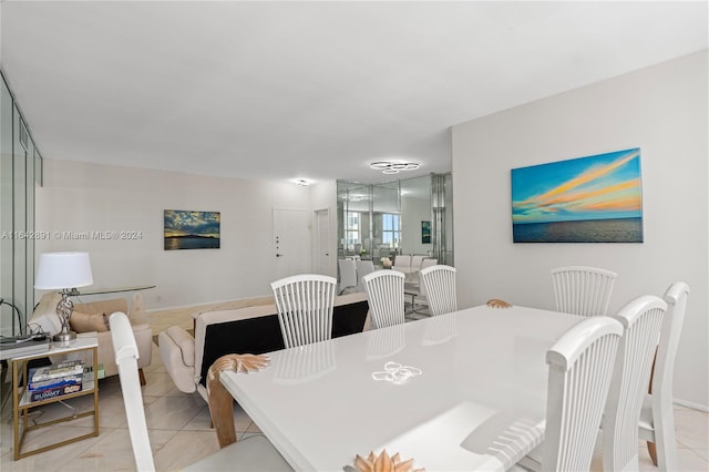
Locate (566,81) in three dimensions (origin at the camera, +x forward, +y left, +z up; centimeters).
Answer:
(289, -177, 129)

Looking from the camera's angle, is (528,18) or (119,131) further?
(119,131)

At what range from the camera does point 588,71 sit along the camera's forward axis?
107 inches

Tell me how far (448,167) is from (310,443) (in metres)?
6.02

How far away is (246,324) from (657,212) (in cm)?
311

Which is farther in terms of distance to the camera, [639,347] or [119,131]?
[119,131]

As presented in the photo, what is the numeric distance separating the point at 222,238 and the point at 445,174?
4626 mm

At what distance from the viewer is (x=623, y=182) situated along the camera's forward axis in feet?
9.09

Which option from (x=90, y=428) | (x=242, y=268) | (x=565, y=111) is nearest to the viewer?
(x=90, y=428)

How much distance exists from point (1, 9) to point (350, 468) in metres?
2.87

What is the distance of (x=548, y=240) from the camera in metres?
3.20

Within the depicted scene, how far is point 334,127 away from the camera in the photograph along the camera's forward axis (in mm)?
4016

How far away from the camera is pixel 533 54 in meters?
2.47

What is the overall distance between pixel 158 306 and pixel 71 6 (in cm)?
533

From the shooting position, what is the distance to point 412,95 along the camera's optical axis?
10.2ft

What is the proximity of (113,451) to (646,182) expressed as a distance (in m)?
4.13

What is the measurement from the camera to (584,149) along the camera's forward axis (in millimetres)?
2996

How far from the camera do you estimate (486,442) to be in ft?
2.96

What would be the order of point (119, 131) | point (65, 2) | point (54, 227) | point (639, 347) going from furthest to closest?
point (54, 227) → point (119, 131) → point (65, 2) → point (639, 347)

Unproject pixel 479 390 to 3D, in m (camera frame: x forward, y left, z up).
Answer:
(1.19, -0.43, -0.53)

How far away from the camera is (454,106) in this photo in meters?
3.42

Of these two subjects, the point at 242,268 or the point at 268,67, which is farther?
the point at 242,268

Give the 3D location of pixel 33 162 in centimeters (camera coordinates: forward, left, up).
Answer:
(439, 406, 93)
